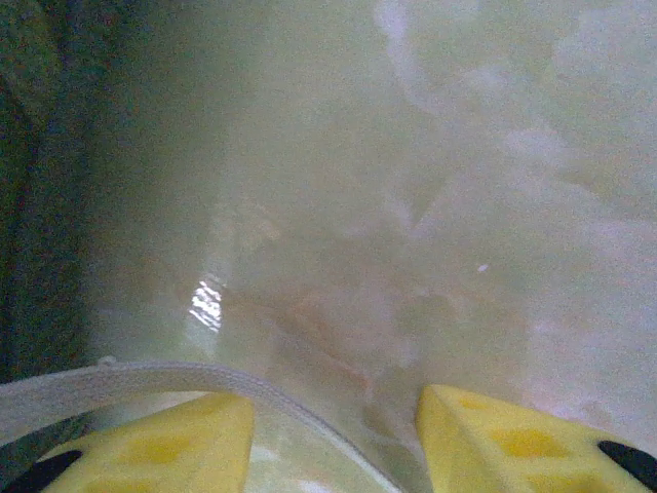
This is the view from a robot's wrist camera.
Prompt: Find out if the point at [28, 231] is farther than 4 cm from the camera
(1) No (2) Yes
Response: (2)

